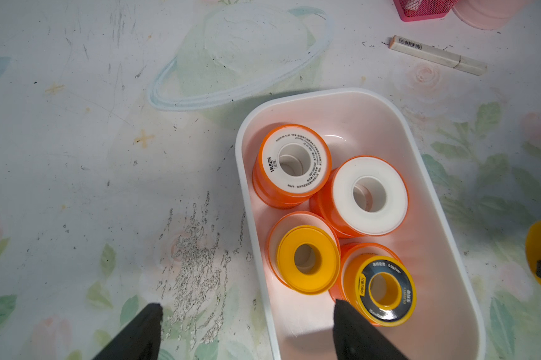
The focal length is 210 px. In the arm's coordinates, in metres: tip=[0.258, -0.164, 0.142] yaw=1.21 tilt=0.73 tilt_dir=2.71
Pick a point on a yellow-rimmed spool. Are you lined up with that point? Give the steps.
Yellow-rimmed spool: at (308, 251)
Going straight down, the gripper lands at: (239, 268)
Error right in the picture ≈ 0.066 m
Error up in the picture ≈ 0.017 m
Picture right, in the arm's axes = (cos(yaw), sin(yaw)) = (cos(1.21), sin(1.21)) = (0.353, 0.936)
Picture up, in the arm's axes = (-sin(yaw), cos(yaw)) = (-0.936, 0.353)
Move = error right × picture right + error up × picture up = 0.066 × (0.353, 0.936) + 0.017 × (-0.936, 0.353) = (0.007, 0.068) m
Target = tip + move = (0.258, -0.164) + (0.007, 0.068) = (0.265, -0.096) m
Length of the move = √(0.007² + 0.068²) = 0.068 m
Lined up (within 0.02 m)? 0.068 ≥ 0.02, so no
